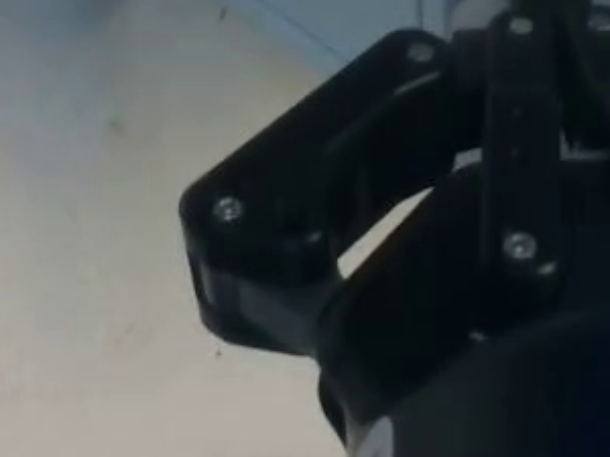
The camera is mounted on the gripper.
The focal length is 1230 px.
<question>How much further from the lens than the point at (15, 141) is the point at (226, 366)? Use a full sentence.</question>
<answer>The offset in depth of the point at (226, 366) relative to the point at (15, 141) is 172 millimeters.</answer>
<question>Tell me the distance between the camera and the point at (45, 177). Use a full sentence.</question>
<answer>Measured from the camera, the point at (45, 177) is 583 millimeters away.</answer>
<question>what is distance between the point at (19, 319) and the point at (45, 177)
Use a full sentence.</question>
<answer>Taking depth into account, the point at (19, 319) and the point at (45, 177) are 80 millimeters apart.</answer>
